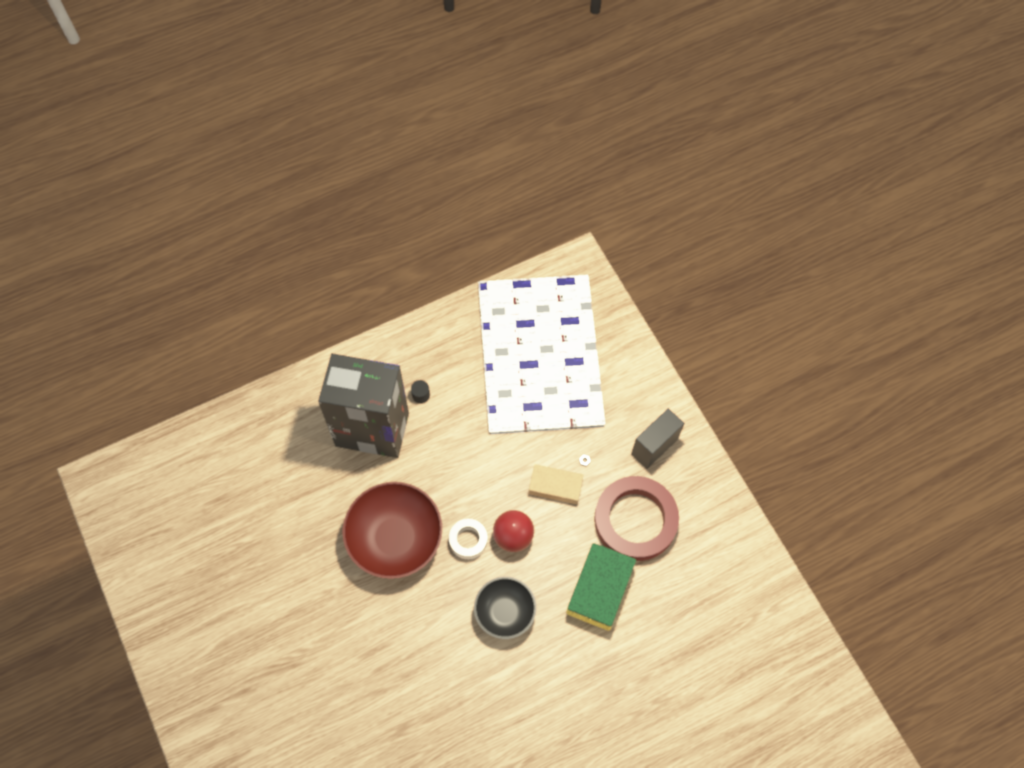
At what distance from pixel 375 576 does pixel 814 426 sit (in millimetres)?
1316

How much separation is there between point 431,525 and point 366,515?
0.299 ft

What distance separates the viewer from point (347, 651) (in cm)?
151.3

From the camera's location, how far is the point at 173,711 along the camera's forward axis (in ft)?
4.858

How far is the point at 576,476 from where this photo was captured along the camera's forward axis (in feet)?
5.218

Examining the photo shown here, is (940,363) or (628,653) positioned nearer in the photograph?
(628,653)

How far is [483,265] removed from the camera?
105.91 inches

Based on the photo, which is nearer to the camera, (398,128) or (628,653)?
(628,653)

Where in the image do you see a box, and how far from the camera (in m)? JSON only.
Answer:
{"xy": [364, 405], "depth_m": 1.465}

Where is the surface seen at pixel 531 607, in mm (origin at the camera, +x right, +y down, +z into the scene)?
(26, 296, 1520)

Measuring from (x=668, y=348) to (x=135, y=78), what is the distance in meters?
1.502

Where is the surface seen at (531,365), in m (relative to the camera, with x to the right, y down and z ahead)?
(0.028, -0.027, 1.666)

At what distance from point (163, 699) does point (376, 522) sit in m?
0.355

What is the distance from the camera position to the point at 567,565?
1561mm

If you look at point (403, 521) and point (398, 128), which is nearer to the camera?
point (403, 521)

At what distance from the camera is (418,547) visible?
61.59 inches

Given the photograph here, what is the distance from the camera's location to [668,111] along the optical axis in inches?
112.88

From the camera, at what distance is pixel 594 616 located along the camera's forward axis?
4.923ft
